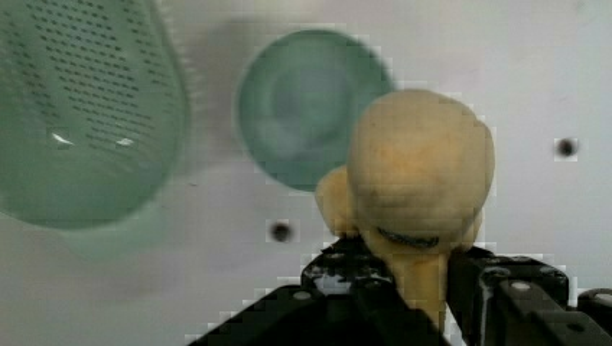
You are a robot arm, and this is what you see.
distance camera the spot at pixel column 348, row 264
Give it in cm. The spot at pixel column 348, row 264 sits about 13.0 centimeters away.
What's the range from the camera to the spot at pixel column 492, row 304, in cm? Around 12.2 centimeters.
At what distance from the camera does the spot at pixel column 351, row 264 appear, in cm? 12.9 centimeters from the camera.
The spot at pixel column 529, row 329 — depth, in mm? Approximately 99 millimeters.
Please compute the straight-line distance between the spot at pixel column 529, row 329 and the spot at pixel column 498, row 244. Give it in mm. Somewhere around 295 millimeters.
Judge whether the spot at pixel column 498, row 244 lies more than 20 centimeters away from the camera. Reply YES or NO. YES
